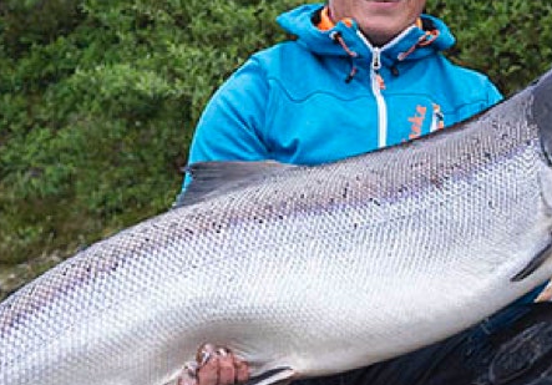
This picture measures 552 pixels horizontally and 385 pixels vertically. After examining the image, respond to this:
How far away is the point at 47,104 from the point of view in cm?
1098

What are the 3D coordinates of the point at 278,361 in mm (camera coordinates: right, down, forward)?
(7, 453, 2918)

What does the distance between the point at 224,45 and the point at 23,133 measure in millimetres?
3241

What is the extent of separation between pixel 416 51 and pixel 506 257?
1.13 meters

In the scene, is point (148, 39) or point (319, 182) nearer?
point (319, 182)

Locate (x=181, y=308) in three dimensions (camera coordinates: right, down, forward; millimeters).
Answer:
(-250, 306, 2883)

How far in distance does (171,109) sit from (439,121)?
5.11m

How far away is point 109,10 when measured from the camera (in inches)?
366

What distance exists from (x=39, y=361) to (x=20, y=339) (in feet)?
0.26

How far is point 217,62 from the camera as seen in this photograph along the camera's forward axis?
318 inches

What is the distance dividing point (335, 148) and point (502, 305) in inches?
34.1

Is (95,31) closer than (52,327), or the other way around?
(52,327)

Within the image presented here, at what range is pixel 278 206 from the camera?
2.98 m

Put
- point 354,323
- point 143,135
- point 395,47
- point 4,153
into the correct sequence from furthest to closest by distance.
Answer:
point 4,153
point 143,135
point 395,47
point 354,323

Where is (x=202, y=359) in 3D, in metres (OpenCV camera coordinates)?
(-0.20, 0.44, 2.91)

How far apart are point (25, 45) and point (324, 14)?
8.56 metres

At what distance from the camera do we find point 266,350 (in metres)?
2.92

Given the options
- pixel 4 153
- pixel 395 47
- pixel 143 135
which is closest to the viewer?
pixel 395 47

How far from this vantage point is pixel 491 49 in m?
8.18

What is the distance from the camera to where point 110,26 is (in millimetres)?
10245

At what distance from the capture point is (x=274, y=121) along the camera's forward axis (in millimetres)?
3552

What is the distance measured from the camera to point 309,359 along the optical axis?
290 cm

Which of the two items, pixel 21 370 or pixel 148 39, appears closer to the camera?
pixel 21 370
